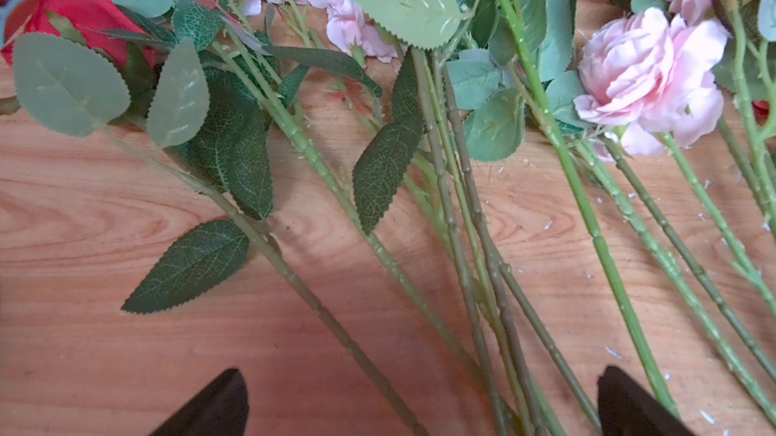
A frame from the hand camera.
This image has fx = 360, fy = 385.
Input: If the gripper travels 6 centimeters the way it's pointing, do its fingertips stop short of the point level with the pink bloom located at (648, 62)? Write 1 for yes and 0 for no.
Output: 1
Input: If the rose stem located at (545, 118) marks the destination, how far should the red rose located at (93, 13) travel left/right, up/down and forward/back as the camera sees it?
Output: Right by 22.0 centimeters, down by 5.1 centimeters and back by 1.6 centimeters
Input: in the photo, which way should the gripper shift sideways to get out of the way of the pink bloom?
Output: Left
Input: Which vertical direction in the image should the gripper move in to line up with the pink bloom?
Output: Up
